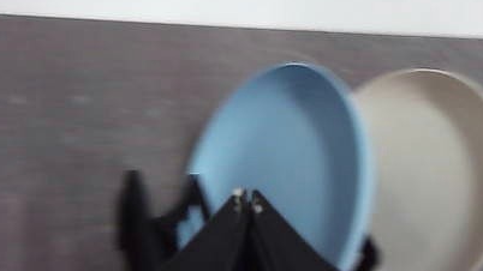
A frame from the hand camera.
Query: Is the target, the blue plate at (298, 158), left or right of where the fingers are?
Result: I'd say right.
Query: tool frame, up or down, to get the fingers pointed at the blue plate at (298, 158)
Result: It's down.
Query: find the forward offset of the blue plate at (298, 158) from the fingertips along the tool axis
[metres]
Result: Something like 0.263 m.
